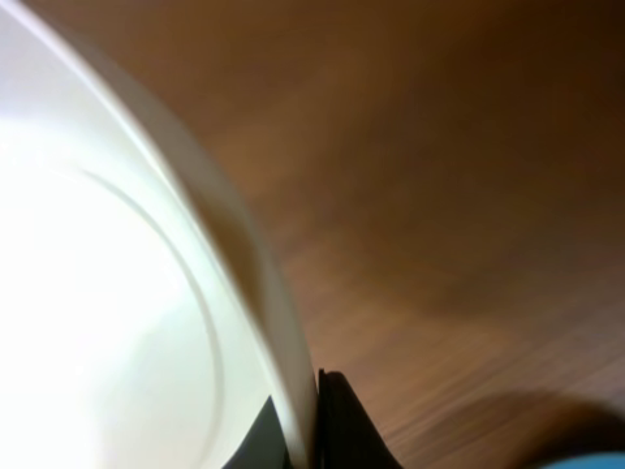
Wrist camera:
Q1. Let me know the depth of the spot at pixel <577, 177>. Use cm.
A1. 26.0 cm

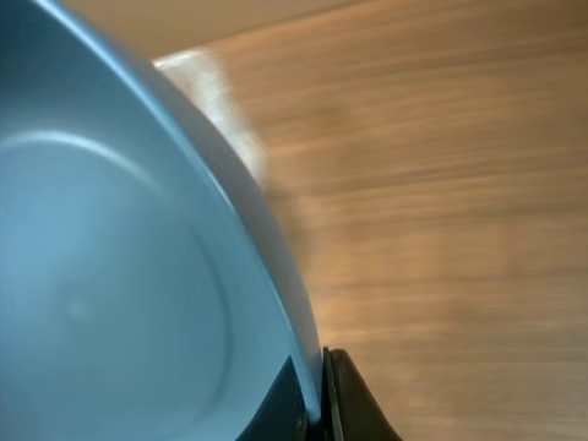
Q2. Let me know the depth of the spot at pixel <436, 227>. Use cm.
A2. 37.3 cm

